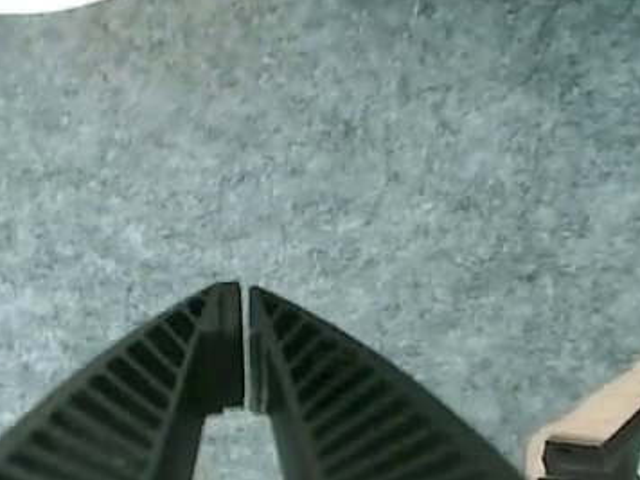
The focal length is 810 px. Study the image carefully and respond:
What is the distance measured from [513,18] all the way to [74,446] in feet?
0.449

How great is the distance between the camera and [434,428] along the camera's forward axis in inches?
3.86

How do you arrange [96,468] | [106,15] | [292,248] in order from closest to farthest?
1. [96,468]
2. [106,15]
3. [292,248]

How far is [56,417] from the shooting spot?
0.099 metres

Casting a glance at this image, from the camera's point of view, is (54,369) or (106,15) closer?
(106,15)

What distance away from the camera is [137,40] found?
19.2cm

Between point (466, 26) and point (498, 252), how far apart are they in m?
0.059

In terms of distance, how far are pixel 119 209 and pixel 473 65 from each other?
0.097 m

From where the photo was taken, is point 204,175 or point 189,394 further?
point 204,175

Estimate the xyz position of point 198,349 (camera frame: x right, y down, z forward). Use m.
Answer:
(-0.017, 0.016, 0.116)

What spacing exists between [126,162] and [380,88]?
6.7cm

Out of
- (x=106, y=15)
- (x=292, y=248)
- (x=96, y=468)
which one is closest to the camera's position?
(x=96, y=468)

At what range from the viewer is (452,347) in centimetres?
22.2

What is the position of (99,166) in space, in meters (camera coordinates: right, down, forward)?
(-0.057, -0.019, 0.206)

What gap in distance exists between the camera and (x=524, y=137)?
0.196 meters

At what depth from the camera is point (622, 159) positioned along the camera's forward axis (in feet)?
0.642

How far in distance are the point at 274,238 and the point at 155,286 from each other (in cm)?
3.6

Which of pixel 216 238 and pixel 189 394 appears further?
pixel 216 238

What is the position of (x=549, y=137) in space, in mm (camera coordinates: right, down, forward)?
(55, -25, 195)

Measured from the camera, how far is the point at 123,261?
21.8cm

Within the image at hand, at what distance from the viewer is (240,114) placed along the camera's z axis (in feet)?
0.650

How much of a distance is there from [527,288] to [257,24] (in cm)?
9.6

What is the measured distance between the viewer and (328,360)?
0.112 m
